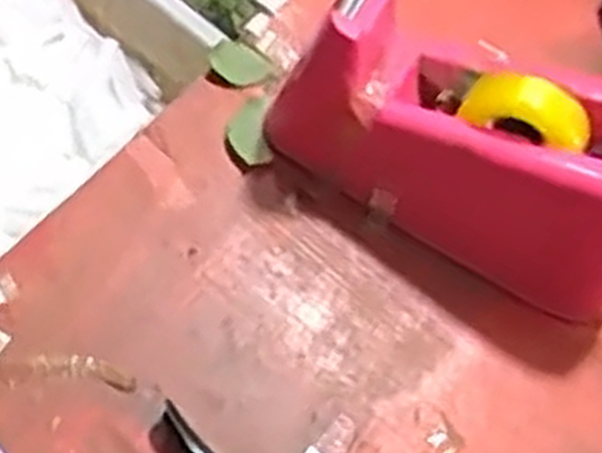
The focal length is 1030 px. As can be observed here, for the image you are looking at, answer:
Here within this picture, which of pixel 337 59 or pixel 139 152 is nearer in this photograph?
pixel 337 59

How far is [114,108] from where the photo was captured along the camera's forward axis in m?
1.172

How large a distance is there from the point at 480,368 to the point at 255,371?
0.116 m

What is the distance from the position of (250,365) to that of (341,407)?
1.97 inches

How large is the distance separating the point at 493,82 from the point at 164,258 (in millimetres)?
183

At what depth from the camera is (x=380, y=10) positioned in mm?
508

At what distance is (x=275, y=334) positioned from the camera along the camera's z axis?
52.4 cm

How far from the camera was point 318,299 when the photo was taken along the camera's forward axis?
534 mm

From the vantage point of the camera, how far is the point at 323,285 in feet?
1.767

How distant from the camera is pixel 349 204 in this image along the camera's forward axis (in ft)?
1.841

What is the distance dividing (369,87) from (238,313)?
0.423 feet

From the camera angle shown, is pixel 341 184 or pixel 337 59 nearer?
pixel 337 59

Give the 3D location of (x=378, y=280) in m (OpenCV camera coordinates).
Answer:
(0.041, 0.029, 0.546)

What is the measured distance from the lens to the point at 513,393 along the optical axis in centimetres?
52.8

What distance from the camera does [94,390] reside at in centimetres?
49.3

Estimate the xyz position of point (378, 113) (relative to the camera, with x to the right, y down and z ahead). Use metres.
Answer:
(0.037, -0.054, 0.514)

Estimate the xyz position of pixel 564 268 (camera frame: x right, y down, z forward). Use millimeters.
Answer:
(130, 21, 524)

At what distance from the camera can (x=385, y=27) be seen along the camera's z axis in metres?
0.512

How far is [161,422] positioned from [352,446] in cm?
9.5

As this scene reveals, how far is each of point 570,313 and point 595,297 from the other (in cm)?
1.7
